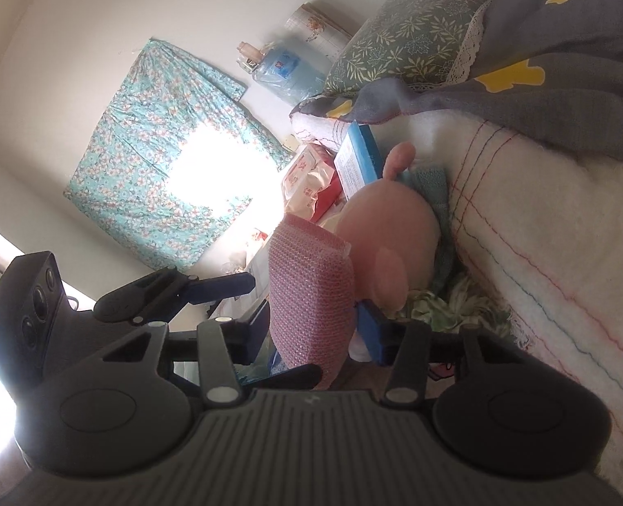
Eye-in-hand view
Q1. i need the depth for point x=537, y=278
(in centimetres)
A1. 12 cm

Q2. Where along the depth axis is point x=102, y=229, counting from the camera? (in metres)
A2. 1.83 m

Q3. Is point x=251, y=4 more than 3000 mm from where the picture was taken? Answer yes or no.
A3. no

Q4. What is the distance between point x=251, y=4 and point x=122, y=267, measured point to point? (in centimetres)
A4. 186 cm

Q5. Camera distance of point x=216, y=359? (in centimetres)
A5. 7 cm

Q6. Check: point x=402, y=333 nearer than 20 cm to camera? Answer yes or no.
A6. yes

